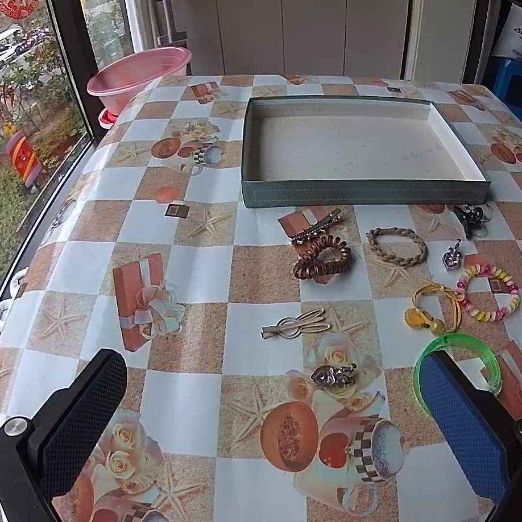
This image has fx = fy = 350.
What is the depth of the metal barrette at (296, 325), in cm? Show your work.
Real size ~ 5.3 cm
Opposite edges: (261, 333), (324, 319)
Size in pixels = sqrt((324 - 261)**2 + (333 - 319)**2) = 65 px
Distance = focal length * real size / size in pixels = 350 * 5.3 / 65 = 28.5 cm
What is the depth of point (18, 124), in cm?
81.5
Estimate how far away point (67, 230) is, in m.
0.356
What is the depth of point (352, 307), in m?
0.294
